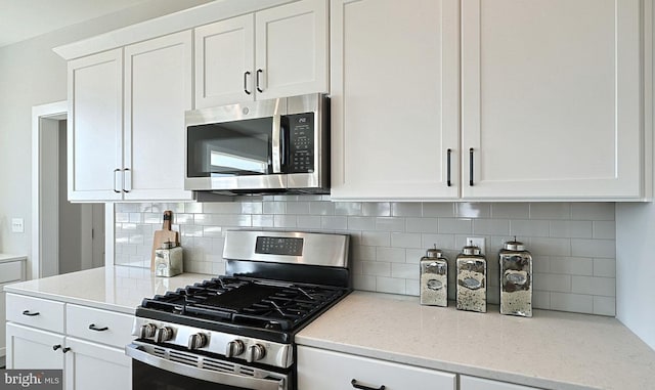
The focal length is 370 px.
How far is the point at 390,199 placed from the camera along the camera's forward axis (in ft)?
4.95

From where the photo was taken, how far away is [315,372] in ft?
4.18

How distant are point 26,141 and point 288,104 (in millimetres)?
2990

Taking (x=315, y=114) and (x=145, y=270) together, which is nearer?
(x=315, y=114)

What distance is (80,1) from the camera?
2574 millimetres

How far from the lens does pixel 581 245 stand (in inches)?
58.9

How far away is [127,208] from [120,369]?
122cm

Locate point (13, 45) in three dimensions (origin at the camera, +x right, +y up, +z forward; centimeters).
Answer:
(-285, 136, 332)

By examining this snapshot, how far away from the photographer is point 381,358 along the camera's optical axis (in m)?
1.18

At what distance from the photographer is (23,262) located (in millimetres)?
3230

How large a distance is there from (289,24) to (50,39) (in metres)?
2.60

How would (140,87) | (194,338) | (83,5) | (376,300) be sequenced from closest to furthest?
1. (194,338)
2. (376,300)
3. (140,87)
4. (83,5)

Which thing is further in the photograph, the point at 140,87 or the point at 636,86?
the point at 140,87

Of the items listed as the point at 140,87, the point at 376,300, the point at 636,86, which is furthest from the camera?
the point at 140,87

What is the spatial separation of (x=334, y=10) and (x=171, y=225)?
1.68 meters

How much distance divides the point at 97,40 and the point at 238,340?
1989 mm

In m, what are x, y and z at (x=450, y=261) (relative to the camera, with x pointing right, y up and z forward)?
(0.58, -0.31, 1.71)

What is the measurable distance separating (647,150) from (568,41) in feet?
1.44

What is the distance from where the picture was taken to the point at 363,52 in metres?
1.55

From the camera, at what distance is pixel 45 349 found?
1943 millimetres

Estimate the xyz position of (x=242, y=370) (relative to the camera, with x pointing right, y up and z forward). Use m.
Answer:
(-0.31, -0.63, 1.32)

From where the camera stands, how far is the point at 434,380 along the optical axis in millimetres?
1109

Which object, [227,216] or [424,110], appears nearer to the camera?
[424,110]
